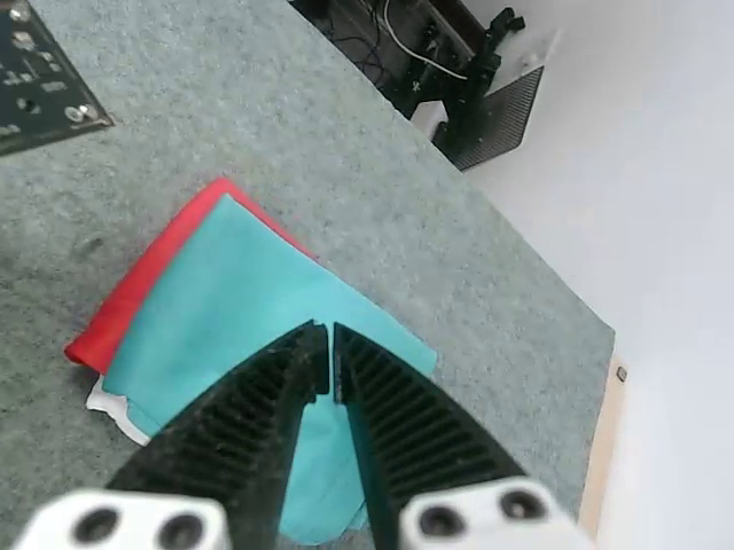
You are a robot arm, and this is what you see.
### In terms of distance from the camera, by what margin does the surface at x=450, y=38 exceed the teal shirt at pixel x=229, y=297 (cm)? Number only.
119.3

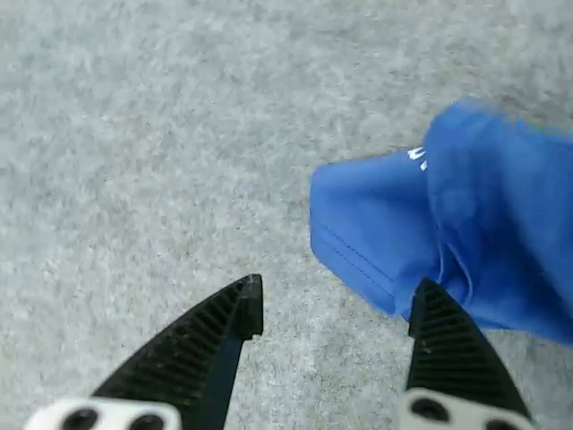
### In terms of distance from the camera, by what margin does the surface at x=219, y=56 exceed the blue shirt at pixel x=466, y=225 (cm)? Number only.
5.8

